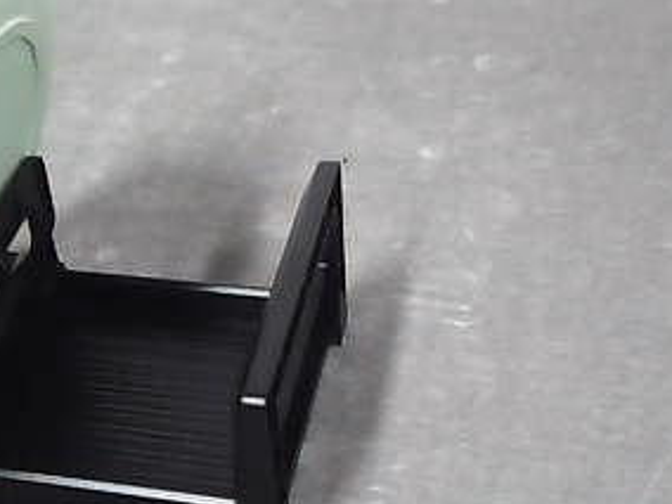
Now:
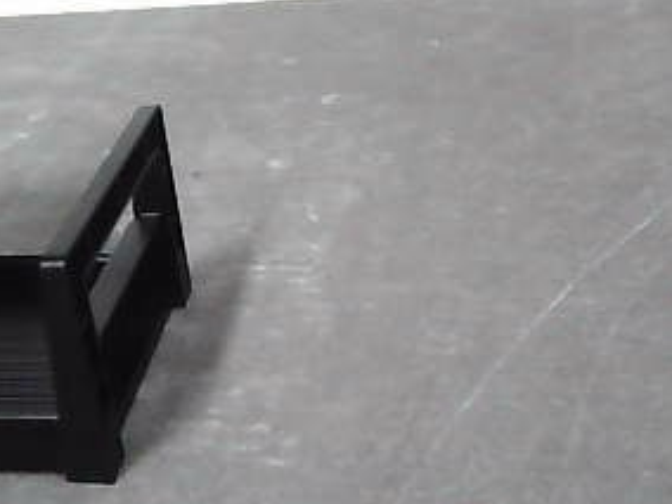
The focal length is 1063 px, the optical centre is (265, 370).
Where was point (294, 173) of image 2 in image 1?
[448, 170]
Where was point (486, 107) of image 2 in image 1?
[653, 93]
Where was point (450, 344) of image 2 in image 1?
[617, 428]
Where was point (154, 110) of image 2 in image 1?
[335, 166]
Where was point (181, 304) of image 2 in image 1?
[337, 342]
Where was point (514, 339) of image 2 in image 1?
out of view
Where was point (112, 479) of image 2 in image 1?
out of view
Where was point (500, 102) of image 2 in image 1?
[669, 88]
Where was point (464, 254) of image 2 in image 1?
[631, 305]
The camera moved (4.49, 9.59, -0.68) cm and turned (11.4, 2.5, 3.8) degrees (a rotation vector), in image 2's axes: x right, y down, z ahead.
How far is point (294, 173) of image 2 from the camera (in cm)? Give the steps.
Match in image 1: (448, 170)
Lens distortion: small
Corrected for the turn = (448, 170) rotated by (-11.4, -2.5, -3.8) degrees = (391, 374)
Shift in y = 374 - 173 = 201 px
Pixels from centre = 374 - 370 = 4 px
Depth = (focal length × move down - pixels from centre × move ahead) / shift = (1063 × 9.59 - 4 × (-0.68)) / 201 = (10194.17 - (-2.72)) / 201 = 10196.89 / 201 = 50.7 cm
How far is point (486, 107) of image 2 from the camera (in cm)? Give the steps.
Match in image 1: (653, 93)
Lens distortion: small
Corrected for the turn = (653, 93) rotated by (-11.4, -2.5, -3.8) degrees = (578, 290)
Shift in y = 290 - 107 = 183 px
Pixels from centre = 290 - 370 = -80 px
Depth = (focal length × move down - pixels from centre × move ahead) / shift = (1063 × 9.59 - (-80) × (-0.68)) / 183 = (10194.17 - 54.4) / 183 = 10139.77 / 183 = 55.4 cm
